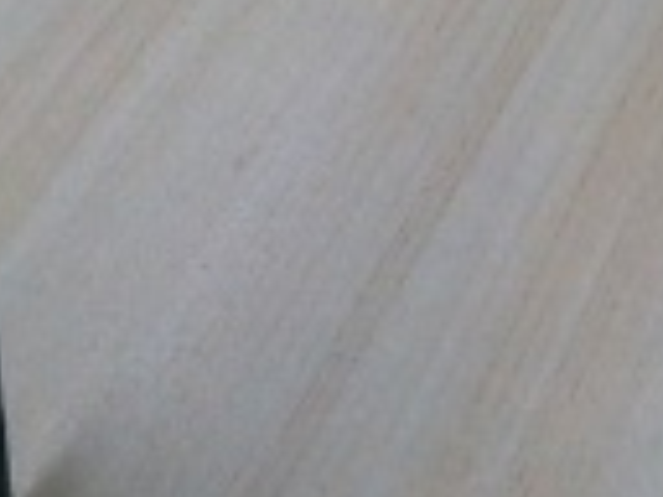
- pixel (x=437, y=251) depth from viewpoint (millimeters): 122
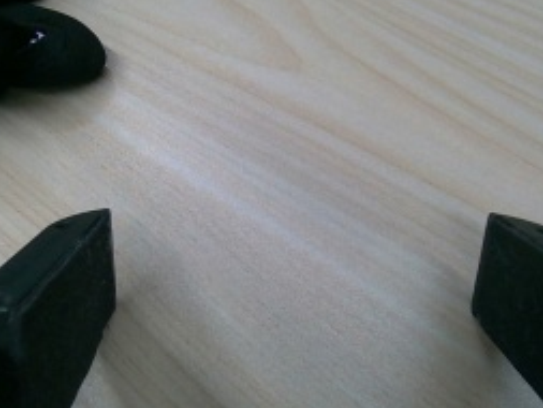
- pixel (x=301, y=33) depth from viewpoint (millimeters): 145
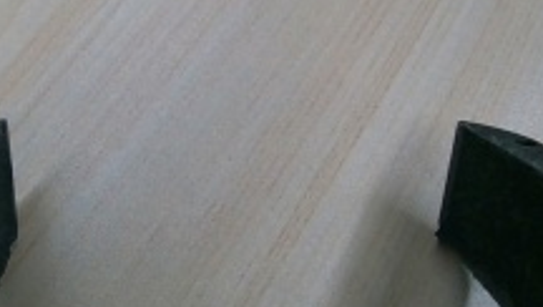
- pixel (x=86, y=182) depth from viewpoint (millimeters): 106
